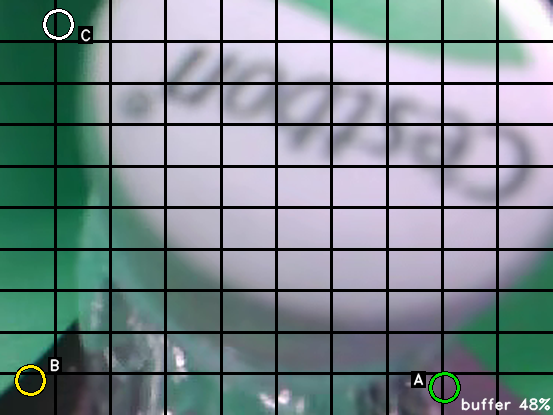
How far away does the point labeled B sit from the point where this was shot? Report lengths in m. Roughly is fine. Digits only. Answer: 0.08
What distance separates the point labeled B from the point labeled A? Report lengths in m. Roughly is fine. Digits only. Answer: 0.05
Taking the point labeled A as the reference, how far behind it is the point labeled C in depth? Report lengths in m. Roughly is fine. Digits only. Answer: 0.46
